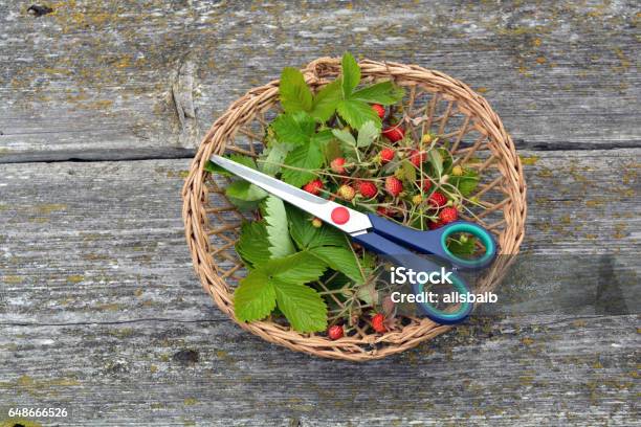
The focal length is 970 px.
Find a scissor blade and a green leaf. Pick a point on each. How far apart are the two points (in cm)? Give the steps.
Scissor blade: at (297, 197), depth ≈ 69.3 cm
Green leaf: at (277, 227), depth ≈ 68.7 cm
Offset in the image plane ≈ 2.6 cm
Depth offset = 69.3 - 68.7 = 0.6 cm
Total distance = √(offset in the image plane² + depth offset²) = √(2.6² + 0.6²) = 2.7 cm
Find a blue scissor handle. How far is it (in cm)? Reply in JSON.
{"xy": [438, 240], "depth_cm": 67.7}
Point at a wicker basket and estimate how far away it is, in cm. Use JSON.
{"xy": [421, 114], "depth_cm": 77.0}
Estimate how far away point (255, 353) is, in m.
0.76
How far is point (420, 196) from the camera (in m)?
0.69
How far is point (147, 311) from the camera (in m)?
0.77
